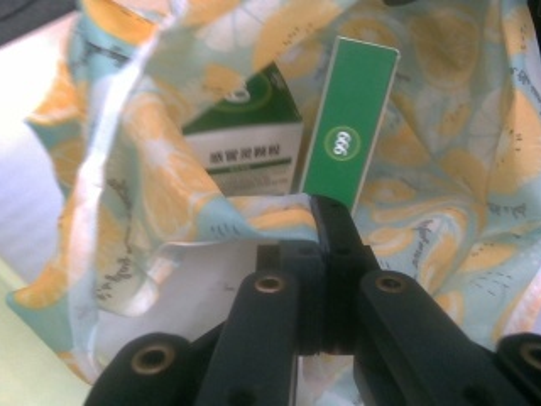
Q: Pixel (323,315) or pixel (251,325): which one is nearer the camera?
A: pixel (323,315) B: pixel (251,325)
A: B: pixel (251,325)
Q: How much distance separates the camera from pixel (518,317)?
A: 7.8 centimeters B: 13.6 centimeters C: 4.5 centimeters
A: B: 13.6 centimeters
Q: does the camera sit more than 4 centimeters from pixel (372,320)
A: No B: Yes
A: B: Yes
